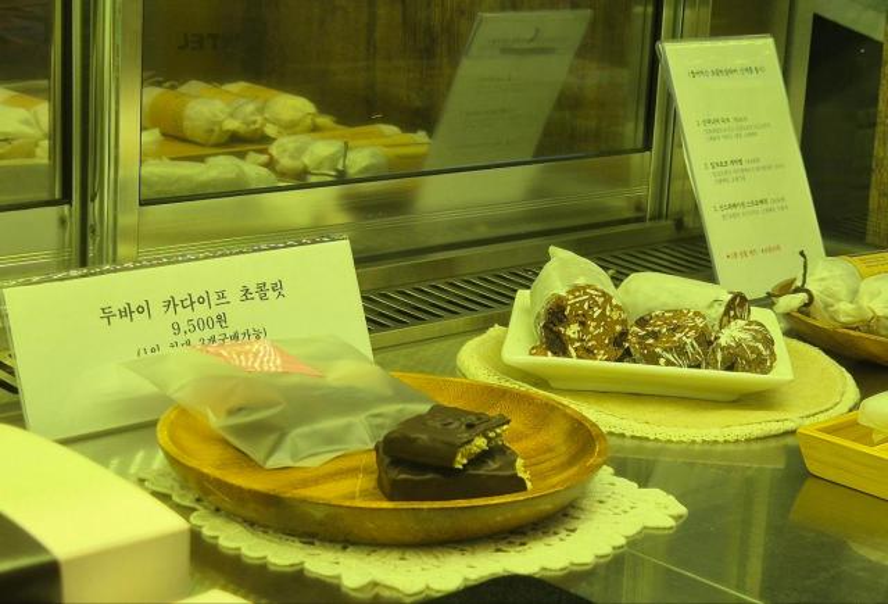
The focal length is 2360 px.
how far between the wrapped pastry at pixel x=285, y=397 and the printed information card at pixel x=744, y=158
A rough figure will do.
approx 2 ft

